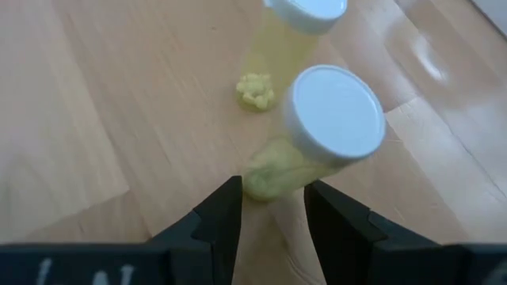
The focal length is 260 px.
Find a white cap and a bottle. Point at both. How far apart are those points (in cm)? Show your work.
White cap: at (333, 114), depth: about 6.0 cm
Bottle: at (329, 133), depth: about 5.7 cm
Offset in the image plane: about 0.5 cm
Depth offset = 6.0 - 5.7 = 0.3 cm
Straight-line distance = sqrt(offset in the image plane^2 + depth offset^2) = sqrt(0.5^2 + 0.3^2) = 0.6 cm
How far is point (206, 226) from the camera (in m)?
0.06
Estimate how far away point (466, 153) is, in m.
0.16
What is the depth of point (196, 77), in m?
0.13
